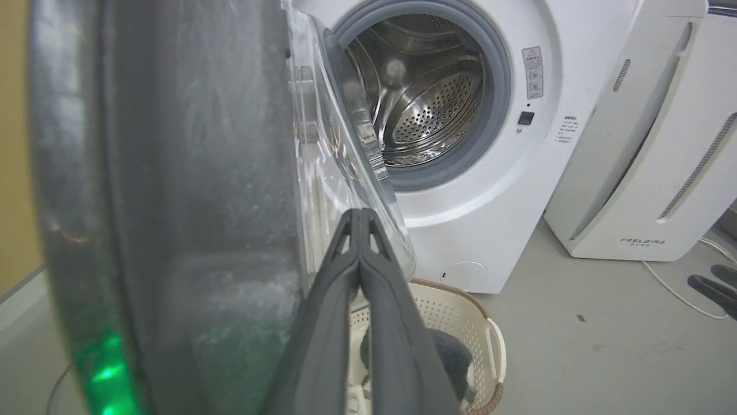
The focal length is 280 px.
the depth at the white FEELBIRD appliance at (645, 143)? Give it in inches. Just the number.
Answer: 25.2
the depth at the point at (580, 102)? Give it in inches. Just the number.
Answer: 17.4
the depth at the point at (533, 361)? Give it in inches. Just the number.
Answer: 24.0
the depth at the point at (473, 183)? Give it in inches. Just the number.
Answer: 22.0
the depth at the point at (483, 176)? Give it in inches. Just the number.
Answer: 21.6
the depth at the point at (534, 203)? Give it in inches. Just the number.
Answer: 21.9
